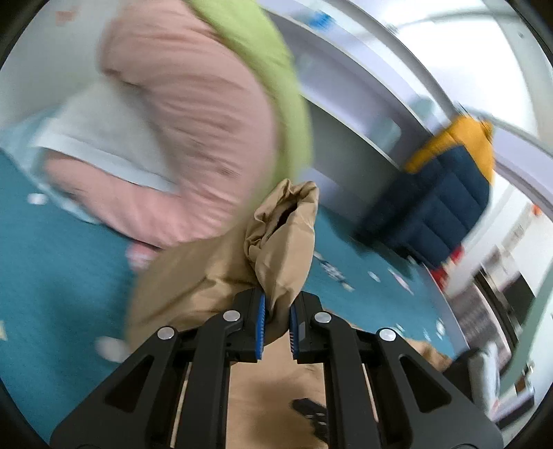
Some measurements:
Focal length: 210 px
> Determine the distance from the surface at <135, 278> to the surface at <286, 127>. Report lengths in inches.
16.0in
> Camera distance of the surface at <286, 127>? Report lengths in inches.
16.0in
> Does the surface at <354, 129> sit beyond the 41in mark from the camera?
No
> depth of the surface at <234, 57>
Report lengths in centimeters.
27.0cm
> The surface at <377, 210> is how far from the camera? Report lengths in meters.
0.729m
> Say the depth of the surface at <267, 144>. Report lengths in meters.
0.371m
